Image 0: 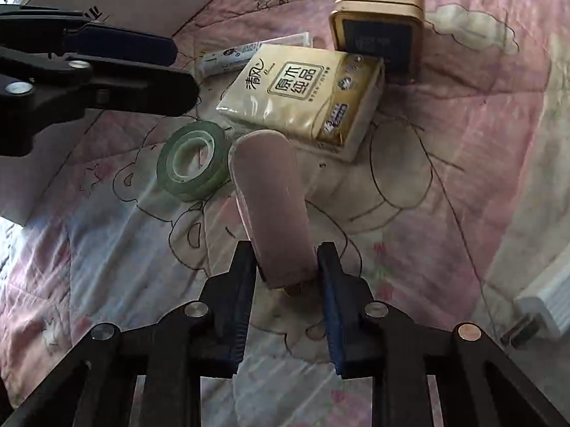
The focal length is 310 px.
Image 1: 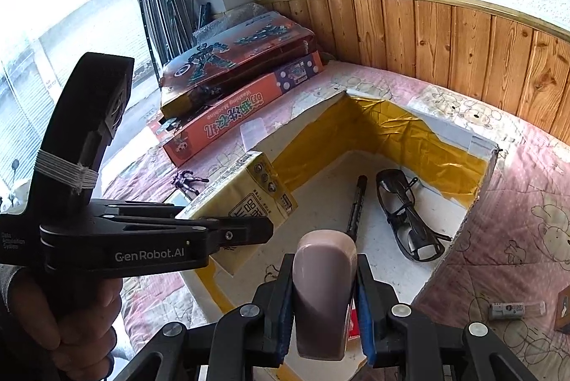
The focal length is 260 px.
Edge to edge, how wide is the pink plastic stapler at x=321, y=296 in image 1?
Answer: 2.2 centimetres
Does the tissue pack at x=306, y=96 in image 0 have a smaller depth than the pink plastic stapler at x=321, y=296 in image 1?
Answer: no
